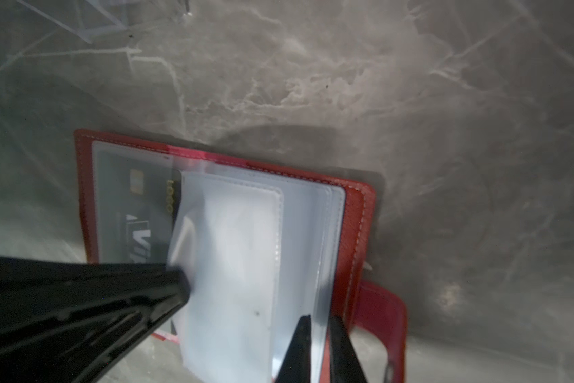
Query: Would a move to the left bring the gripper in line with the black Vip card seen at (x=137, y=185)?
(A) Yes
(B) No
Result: A
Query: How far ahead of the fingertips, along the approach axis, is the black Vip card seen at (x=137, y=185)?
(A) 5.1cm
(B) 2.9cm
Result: A
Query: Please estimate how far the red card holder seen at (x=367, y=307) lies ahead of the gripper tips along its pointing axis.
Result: 0.7cm
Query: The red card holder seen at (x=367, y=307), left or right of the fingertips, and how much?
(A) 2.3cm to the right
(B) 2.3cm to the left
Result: A
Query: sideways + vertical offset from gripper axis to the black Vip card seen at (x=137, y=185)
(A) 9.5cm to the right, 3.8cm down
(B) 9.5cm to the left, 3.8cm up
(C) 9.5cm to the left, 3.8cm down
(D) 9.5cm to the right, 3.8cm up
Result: B
